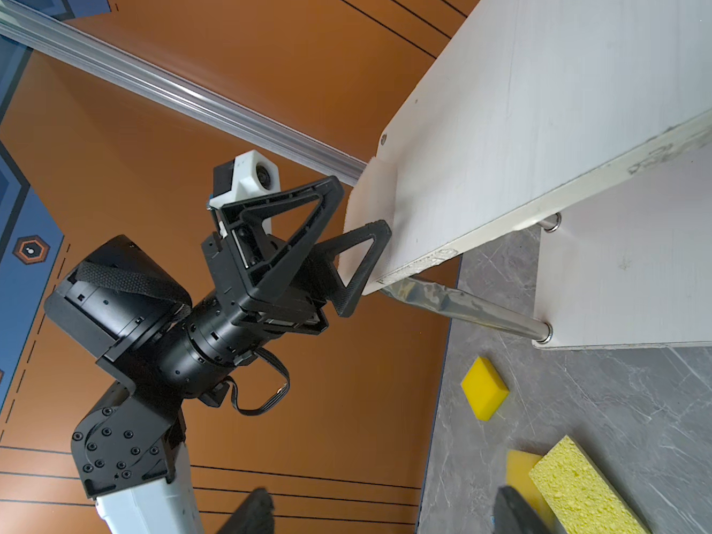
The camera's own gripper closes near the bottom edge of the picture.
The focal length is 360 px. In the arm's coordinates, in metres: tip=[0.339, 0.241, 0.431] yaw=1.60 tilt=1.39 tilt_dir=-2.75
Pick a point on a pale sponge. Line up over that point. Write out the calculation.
Pale sponge: pixel (371, 171)
Going straight down, the gripper lands: right of the picture
Gap right in the picture ≈ -0.086 m
Gap up in the picture ≈ 0.301 m
Picture right, in the arm's axes = (cos(yaw), sin(yaw)) = (cos(1.60), sin(1.60)) = (-0.029, 1.000)
Picture up, in the arm's axes = (-sin(yaw), cos(yaw)) = (-1.000, -0.029)
Move = gap right · picture right + gap up · picture up = -0.086 · (-0.029, 1.000) + 0.301 · (-1.000, -0.029) = (-0.299, -0.095) m
Target = tip + move = (0.339, 0.241) + (-0.299, -0.095) = (0.040, 0.146) m
Length of the move = √((-0.299)² + (-0.095)²) = 0.314 m
Already lined up (within 0.02 m)? 0.314 ≥ 0.02, so no
